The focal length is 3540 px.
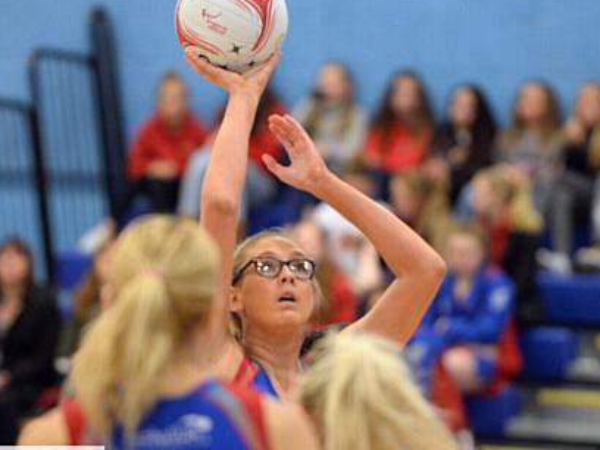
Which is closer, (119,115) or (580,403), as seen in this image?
(580,403)

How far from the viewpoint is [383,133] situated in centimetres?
2050

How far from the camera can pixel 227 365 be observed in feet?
24.9

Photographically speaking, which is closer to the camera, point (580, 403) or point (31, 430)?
point (31, 430)

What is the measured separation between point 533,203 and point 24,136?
15.4ft

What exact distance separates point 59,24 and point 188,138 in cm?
199

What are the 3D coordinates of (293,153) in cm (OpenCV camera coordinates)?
(-1, -16, 784)

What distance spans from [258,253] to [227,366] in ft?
1.59

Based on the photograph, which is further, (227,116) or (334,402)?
(227,116)

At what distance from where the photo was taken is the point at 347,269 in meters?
18.8

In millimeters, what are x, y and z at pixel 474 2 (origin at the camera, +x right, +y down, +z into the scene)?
(1026, -1312, 20849)

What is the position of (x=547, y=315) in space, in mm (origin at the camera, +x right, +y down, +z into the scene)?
(1303, 476, 18639)

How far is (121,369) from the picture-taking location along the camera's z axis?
5834 millimetres

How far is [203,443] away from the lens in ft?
19.2

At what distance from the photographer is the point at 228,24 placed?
8560 millimetres

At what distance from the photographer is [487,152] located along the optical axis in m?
19.7

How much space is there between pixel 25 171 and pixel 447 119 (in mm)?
3622

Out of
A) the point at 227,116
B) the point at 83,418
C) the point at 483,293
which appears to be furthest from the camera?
the point at 483,293

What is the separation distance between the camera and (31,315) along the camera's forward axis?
18.3 m

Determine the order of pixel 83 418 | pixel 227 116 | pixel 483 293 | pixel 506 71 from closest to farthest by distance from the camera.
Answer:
pixel 83 418
pixel 227 116
pixel 483 293
pixel 506 71

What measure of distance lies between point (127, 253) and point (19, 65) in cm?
1709

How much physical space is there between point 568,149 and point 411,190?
1.16 meters

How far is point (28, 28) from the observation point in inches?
905
